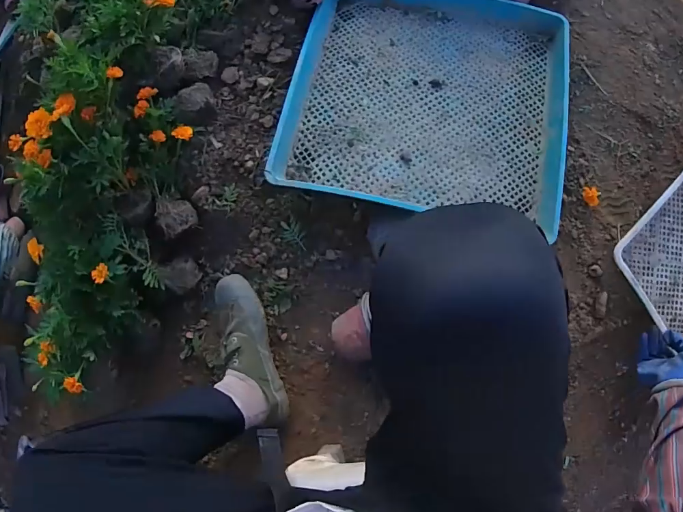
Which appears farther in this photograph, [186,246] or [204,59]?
[186,246]

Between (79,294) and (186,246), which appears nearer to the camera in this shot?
(79,294)

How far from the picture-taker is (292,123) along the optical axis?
23.06 inches

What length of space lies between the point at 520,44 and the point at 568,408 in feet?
2.02

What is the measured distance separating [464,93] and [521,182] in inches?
6.68

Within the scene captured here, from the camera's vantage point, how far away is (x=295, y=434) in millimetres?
644

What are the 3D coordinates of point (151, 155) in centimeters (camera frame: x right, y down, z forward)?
(-28.3, -15.7, 56.9)

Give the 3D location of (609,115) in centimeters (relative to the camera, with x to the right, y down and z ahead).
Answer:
(44.0, -25.6, 57.6)

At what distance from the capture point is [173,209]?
60.2cm

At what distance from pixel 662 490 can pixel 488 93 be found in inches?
23.82

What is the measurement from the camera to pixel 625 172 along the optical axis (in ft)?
1.89

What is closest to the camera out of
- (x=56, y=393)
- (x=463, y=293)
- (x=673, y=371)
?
(x=463, y=293)

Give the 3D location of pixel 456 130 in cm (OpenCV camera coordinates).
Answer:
(17.3, -19.9, 61.2)

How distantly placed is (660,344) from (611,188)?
265 millimetres

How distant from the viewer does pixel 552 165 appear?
558 millimetres

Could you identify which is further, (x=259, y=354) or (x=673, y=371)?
(x=259, y=354)

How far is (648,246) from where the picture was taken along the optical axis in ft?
1.71

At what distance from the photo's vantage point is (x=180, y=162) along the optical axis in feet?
2.01

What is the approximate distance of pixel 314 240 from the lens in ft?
2.11

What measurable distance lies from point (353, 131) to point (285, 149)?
10.7cm

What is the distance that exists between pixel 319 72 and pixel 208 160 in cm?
22.1

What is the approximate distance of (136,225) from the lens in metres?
0.61

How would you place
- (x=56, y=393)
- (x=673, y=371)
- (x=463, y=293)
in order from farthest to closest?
(x=56, y=393), (x=673, y=371), (x=463, y=293)
